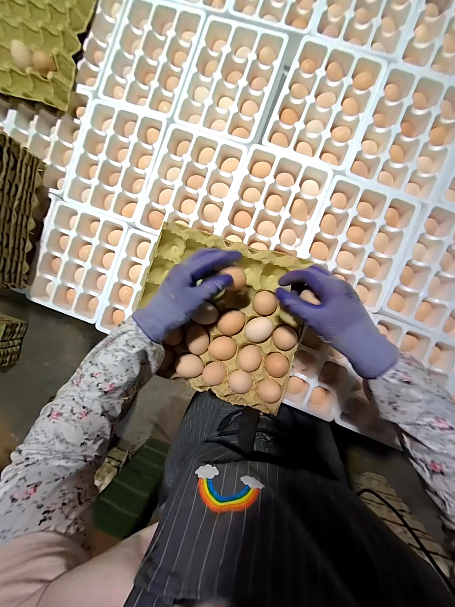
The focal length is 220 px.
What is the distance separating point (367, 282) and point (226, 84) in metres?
0.534

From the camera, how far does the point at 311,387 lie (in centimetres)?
45.5

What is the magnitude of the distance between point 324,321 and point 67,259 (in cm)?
56.8

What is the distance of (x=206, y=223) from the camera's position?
1.595ft

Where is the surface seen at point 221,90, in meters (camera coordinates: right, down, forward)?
(-0.013, -0.488, 0.496)

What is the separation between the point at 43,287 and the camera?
52.4cm

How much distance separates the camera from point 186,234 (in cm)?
38.6

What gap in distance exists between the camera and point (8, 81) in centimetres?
47.4

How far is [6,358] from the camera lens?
1362mm

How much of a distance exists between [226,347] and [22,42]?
762 millimetres

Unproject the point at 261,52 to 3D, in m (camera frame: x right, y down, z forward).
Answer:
(0.074, -0.557, 0.479)

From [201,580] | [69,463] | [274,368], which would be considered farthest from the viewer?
[274,368]

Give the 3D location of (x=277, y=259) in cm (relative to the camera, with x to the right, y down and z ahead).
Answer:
(9.3, -8.2, 40.3)

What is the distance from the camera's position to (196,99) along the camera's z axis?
51.0 centimetres

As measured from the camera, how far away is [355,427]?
1.455 ft

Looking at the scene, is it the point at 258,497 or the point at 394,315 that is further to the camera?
the point at 394,315

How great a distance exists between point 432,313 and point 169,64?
795mm

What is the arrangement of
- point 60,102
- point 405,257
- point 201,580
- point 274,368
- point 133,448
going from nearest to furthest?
1. point 201,580
2. point 274,368
3. point 405,257
4. point 60,102
5. point 133,448

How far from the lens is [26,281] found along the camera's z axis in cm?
51.4

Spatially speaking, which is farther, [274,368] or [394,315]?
[394,315]

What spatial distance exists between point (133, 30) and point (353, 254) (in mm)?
723

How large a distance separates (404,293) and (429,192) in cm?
21.2

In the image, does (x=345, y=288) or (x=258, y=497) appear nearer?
(x=258, y=497)
